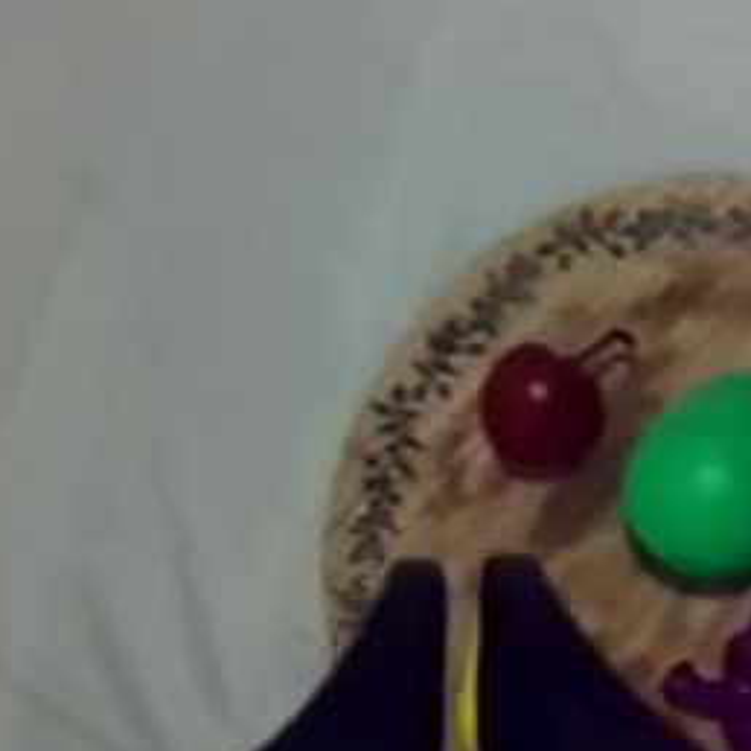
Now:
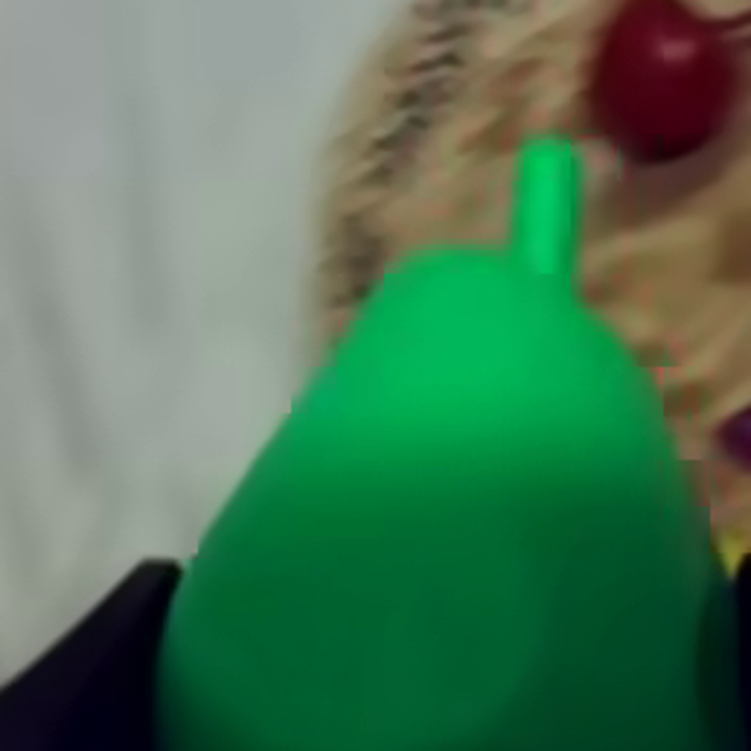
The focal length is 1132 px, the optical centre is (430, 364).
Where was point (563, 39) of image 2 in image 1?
[476, 406]
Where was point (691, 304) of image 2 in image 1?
[623, 594]
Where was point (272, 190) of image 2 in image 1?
[292, 571]
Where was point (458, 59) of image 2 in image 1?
[414, 441]
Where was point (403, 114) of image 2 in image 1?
[375, 493]
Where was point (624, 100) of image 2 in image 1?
[525, 450]
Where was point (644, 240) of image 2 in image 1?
[579, 550]
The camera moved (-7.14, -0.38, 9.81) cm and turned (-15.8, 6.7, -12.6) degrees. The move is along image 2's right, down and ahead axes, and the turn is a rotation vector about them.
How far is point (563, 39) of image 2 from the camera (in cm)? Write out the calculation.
Same point in image 1: (476, 406)
Lens distortion: too large to triangulate
Depth by eye: about 39.1 cm
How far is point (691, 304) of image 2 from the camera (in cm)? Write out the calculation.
Same point in image 1: (623, 594)
Lens distortion: small
With the camera's turn undone = (623, 594) rotated by (15.8, -6.7, 12.6) degrees = (467, 301)
Parallax in x = 467 - 691 = -224 px
Pixels from centre = 467 - 430 = 37 px
Depth = (focal length * move right - pixels from centre * move ahead) / parallax = (1132 * (-7.14) - 37 * 9.81) / (-224) = (-8082.48 - 362.97) / (-224) = -8445.45 / (-224) = 37.7 cm
